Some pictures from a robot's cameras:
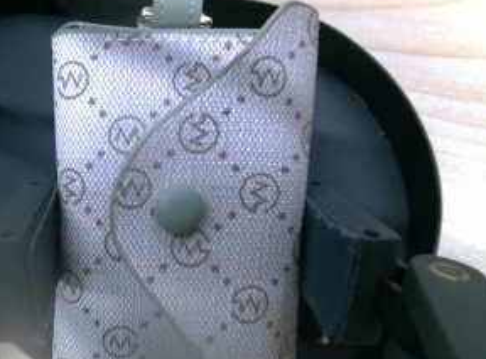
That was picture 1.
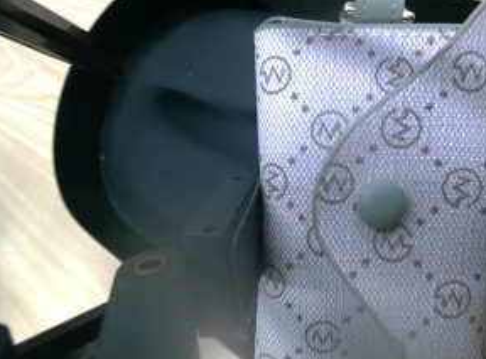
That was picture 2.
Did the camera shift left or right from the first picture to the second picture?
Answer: left
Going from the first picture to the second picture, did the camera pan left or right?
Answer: left
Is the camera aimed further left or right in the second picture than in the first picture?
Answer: left
